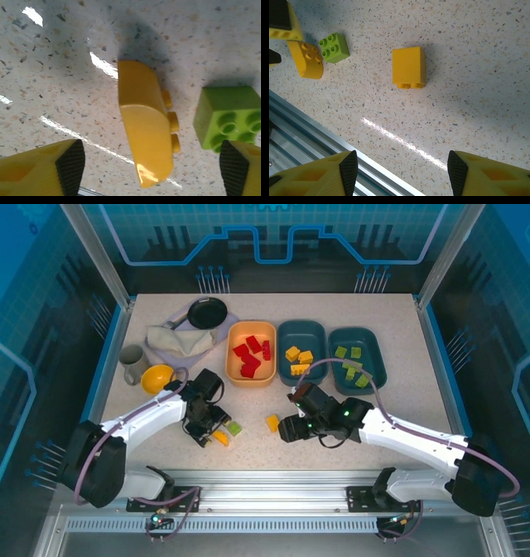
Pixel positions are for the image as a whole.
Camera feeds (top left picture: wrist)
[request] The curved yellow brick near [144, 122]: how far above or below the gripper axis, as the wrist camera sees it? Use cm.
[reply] up 1.3
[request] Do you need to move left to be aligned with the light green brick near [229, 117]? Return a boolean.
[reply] false
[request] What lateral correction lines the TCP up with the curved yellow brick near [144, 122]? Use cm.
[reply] left 0.3
